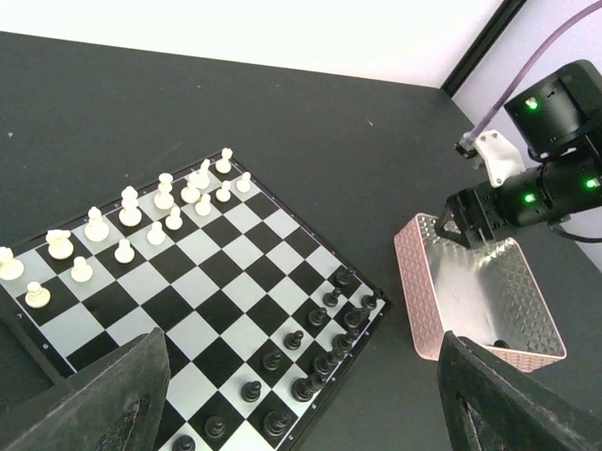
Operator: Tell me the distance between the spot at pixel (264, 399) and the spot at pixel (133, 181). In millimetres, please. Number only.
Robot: 265
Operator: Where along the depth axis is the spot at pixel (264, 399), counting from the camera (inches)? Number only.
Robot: 11.8
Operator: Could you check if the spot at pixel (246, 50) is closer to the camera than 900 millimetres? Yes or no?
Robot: Yes.
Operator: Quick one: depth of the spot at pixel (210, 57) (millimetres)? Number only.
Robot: 623
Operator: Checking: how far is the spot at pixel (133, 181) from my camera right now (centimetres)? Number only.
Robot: 40.0
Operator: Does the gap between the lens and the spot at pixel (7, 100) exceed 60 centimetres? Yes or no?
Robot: No.
